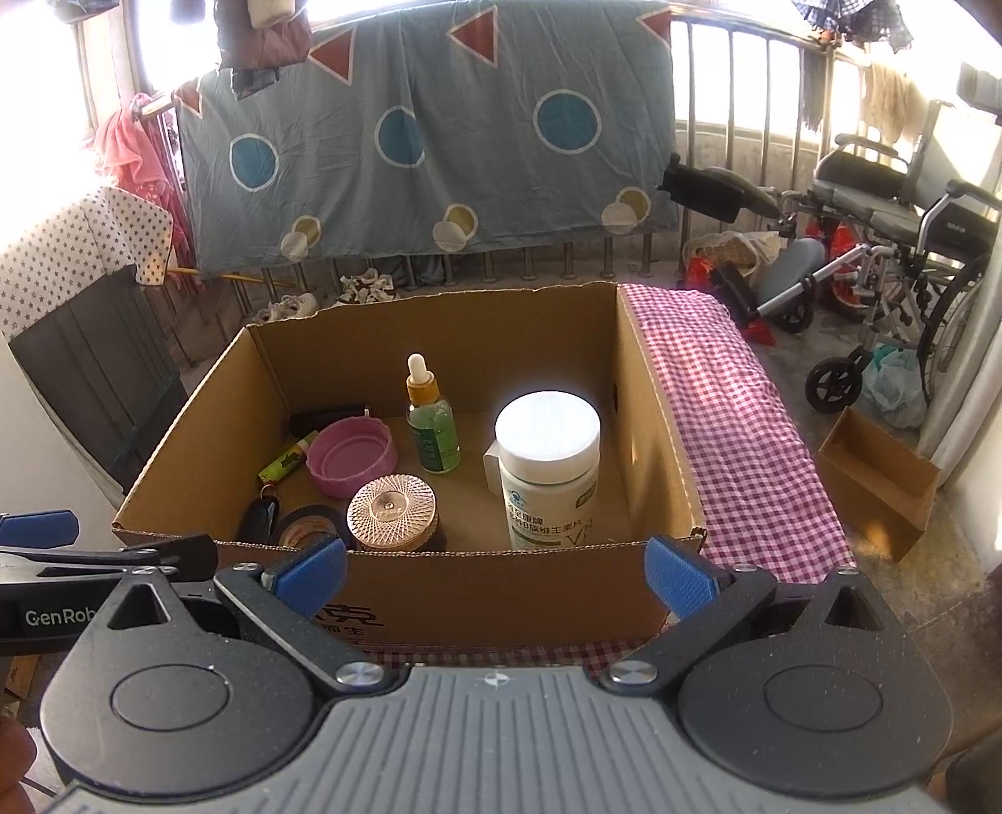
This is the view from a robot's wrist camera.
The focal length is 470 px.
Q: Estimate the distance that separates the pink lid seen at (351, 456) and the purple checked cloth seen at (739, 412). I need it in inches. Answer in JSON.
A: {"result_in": 12.6}
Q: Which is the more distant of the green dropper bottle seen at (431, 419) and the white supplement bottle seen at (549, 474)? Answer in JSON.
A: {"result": "green dropper bottle"}
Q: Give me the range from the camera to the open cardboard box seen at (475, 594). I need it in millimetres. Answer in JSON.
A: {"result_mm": 193}
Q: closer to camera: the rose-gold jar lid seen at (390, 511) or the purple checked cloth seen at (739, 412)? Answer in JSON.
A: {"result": "rose-gold jar lid"}
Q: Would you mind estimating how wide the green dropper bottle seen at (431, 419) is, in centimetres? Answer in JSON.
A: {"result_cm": 3.0}
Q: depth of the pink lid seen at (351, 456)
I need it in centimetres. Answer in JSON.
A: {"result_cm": 34.7}
